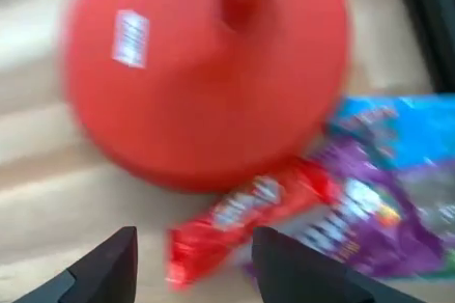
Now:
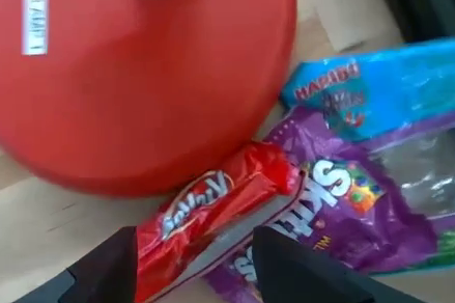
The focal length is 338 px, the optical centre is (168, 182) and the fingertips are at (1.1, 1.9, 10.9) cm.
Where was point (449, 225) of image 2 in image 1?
[453, 245]
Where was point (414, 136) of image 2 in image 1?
[434, 171]
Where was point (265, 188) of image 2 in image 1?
[311, 198]
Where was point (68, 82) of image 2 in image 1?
[156, 88]
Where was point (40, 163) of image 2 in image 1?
[122, 154]
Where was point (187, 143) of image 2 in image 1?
[248, 152]
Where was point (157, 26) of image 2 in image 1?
[235, 55]
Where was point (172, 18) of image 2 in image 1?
[248, 49]
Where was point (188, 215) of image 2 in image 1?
[243, 211]
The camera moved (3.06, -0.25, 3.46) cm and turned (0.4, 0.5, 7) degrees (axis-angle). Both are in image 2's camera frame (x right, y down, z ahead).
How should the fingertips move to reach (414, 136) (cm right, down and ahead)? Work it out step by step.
In image 1: (434, 171)
Lens distortion: small, but there's too little parallax to triangulate reliably
Depth ≈ 13.2 cm
Right of the camera = (x − centre x) × depth ÷ focal length = (414 − 168) × 13.2 ÷ 338 = 9.6 cm
Down from the camera = (y − centre y) × depth ÷ focal length = (136 − 182) × 13.2 ÷ 338 = -1.8 cm
From the fingertips = (right, down, depth) − fingertips = (9.6, -1.8, 13.2) − (1.1, 1.9, 10.9) = (8.5, -3.7, 2.3) cm
Would closing now pinch that exact spot? no
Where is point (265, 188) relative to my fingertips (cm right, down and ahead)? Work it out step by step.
In image 1: (311, 198)
Lens distortion: small
With the camera's turn undone = (311, 198) rotated by (-0.4, -0.5, -7) degrees = (309, 183)
Shift in x = 309 − 265 = 44 px
Pixels from centre = 309 − 168 = 141 px
Depth = (focal length × move right − pixels from centre × move ahead) ÷ shift = (338 × 3.06 − 141 × 3.46) ÷ 44 = (1034.28 − 487.86) ÷ 44 = 546.42 ÷ 44 = 12.4 cm
Right of the camera = (x − centre x) × depth ÷ focal length = (265 − 168) × 12.4 ÷ 338 = 3.6 cm
Down from the camera = (y − centre y) × depth ÷ focal length = (188 − 182) × 12.4 ÷ 338 = 0.2 cm
From the fingertips = (right, down, depth) − fingertips = (3.6, 0.2, 12.4) − (1.1, 1.9, 10.9) = (2.5, -1.7, 1.5) cm
Would closing now pinch that exact spot? no
